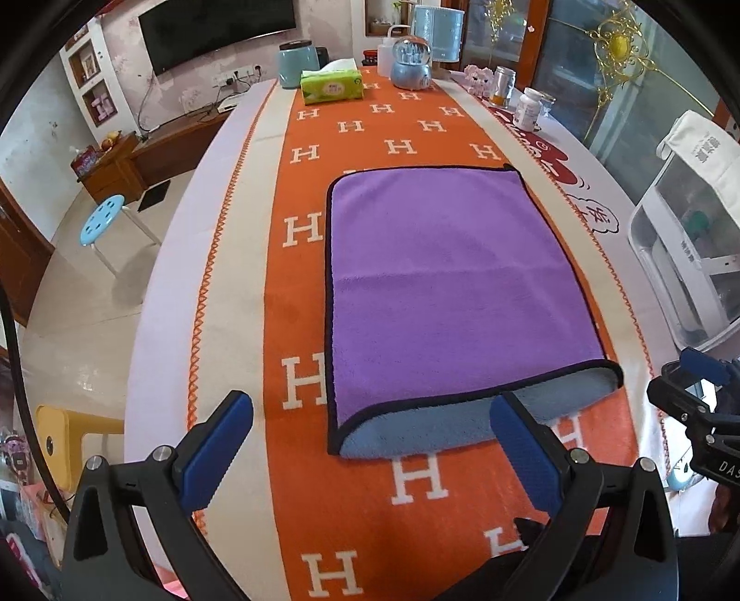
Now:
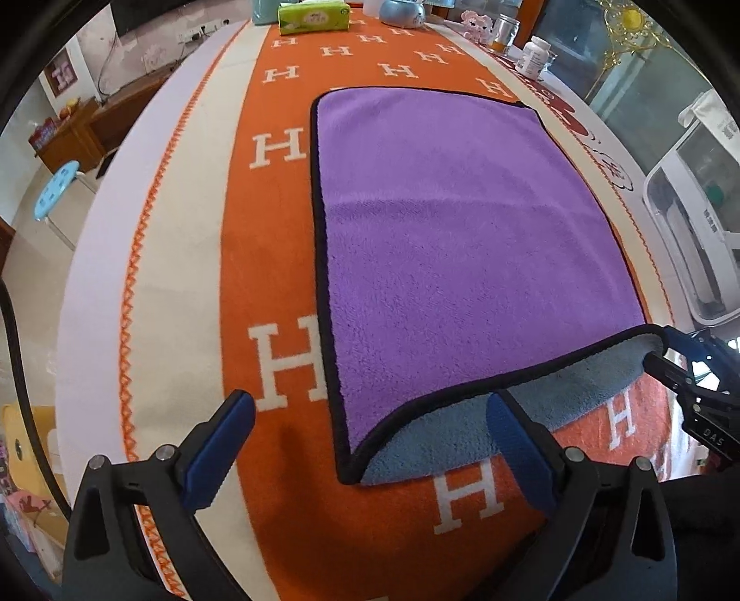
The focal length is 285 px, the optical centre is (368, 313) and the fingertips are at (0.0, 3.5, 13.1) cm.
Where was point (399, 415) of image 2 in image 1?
[363, 413]
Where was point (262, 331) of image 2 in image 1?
[289, 361]
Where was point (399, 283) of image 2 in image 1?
[376, 332]
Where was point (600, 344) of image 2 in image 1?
[539, 377]
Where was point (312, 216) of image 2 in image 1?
[325, 286]
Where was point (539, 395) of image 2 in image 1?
[472, 412]
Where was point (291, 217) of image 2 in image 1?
[310, 286]
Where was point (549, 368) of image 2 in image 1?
[484, 394]
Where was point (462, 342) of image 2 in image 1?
[414, 372]
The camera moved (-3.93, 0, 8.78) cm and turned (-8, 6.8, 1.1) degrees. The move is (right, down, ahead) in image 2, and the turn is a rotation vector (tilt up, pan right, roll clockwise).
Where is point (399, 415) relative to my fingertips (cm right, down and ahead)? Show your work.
Same point in image 1: (363, 413)
Lens distortion: small
With the camera's turn undone = (363, 413) rotated by (8, -6.8, -1.1) degrees = (331, 371)
Parallax in x = 331 - 399 = -68 px
Pixels from centre = 331 - 368 = -37 px
Depth = (focal length · move right - pixels from centre · move ahead) / parallax = (285 · (-3.93) - (-37) · 8.78) / (-68) = (-1120.05 - (-324.86)) / (-68) = -795.19 / (-68) = 11.7 cm
Right of the camera ≈ 1.3 cm
Down from the camera ≈ 4.4 cm
From the fingertips = (right, down, depth) - fingertips = (1.3, 4.4, 11.7) - (0.0, 3.5, 13.1) = (1.3, 0.9, -1.4) cm
Is that point where the fingertips would close? yes
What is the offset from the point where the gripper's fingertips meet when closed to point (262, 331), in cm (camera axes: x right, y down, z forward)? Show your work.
Same point in image 1: (289, 361)
Lens distortion: small
With the camera's turn undone = (289, 361) rotated by (8, -6.8, -1.1) degrees = (253, 324)
Parallax in x = 253 - 262 = -9 px, too small to triangulate
Depth ≈ 14.8 cm
Right of the camera ≈ -5.8 cm
Down from the camera ≈ 1.0 cm
From the fingertips = (right, down, depth) - fingertips = (-5.8, 1.0, 14.8) - (0.0, 3.5, 13.1) = (-5.8, -2.5, 1.7) cm
Is that point where the fingertips would close? no
